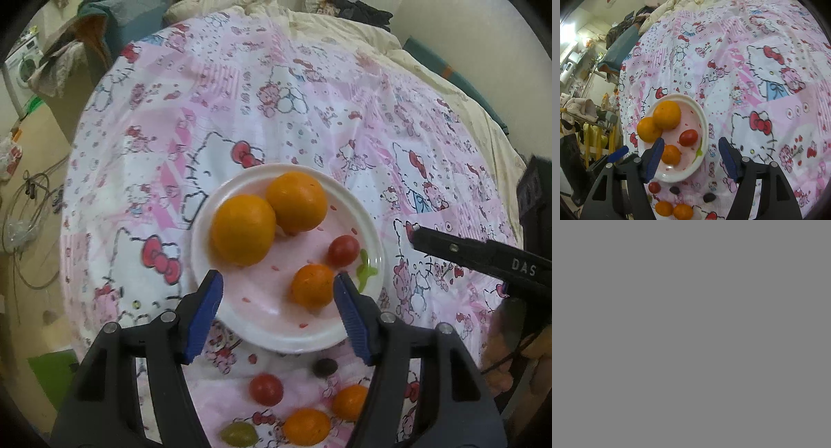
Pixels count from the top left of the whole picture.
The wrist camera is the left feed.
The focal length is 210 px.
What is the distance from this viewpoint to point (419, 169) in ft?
1.06

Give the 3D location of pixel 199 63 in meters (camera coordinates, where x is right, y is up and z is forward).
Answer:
(-0.139, 0.284, 0.286)

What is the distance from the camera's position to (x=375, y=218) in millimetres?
261

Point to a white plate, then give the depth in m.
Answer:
(238, 312), 0.170 m

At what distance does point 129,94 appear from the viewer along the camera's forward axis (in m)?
0.22

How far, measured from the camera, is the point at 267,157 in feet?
0.86

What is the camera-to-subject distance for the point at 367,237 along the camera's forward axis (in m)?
0.23

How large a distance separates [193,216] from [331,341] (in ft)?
0.58

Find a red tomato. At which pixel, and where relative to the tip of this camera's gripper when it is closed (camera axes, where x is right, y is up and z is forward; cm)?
[342, 250], offset (6.7, 0.5, 7.6)

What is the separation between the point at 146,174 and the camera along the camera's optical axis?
0.628ft

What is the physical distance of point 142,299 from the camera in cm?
14.6

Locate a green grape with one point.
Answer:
(239,434)

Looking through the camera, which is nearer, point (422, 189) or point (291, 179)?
point (291, 179)

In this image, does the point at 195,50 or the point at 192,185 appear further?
the point at 195,50

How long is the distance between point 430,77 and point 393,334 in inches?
45.71

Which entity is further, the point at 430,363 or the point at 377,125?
the point at 377,125

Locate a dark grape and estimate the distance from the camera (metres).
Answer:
[325, 367], 0.164 metres

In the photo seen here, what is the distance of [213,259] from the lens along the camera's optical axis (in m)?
0.18

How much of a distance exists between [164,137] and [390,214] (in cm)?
30.6

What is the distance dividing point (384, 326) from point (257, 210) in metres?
0.13

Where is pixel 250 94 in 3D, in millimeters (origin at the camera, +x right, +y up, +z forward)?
(-44, 211, 306)
